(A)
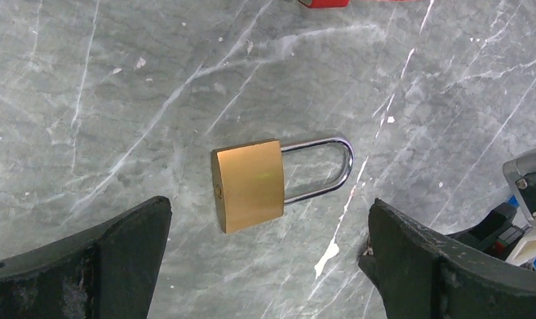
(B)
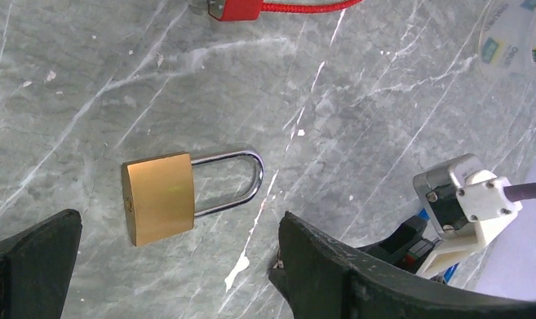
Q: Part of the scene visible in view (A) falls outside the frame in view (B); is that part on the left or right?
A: left
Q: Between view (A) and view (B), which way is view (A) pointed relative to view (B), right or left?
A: left
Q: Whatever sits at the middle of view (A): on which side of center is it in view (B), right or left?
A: left
